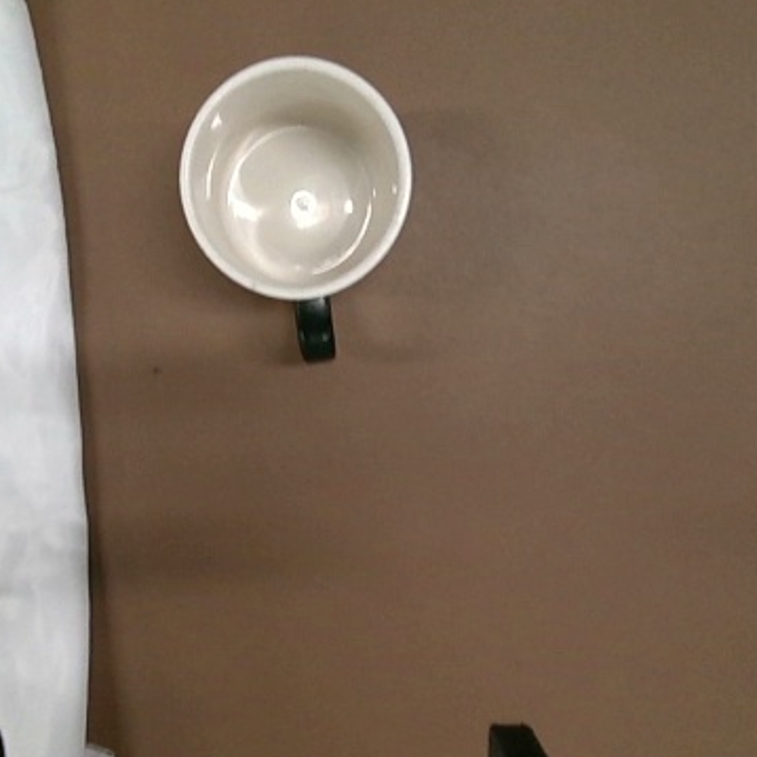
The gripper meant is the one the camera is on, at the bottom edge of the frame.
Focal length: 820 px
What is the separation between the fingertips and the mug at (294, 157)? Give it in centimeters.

31.7

